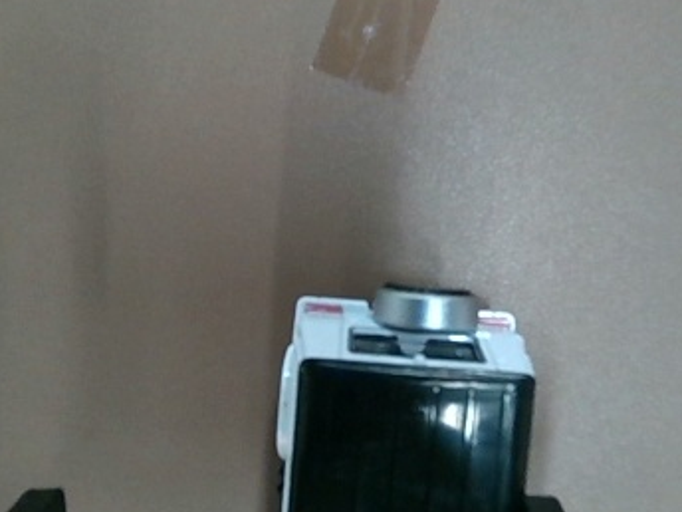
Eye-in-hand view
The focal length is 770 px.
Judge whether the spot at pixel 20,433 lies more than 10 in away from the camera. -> no
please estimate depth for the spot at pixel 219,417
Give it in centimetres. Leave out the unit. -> 19
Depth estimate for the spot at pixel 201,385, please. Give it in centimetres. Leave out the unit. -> 19
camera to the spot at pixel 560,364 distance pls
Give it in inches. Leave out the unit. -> 7
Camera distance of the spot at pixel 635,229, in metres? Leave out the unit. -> 0.18
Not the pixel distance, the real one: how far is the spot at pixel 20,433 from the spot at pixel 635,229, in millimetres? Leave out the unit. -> 156
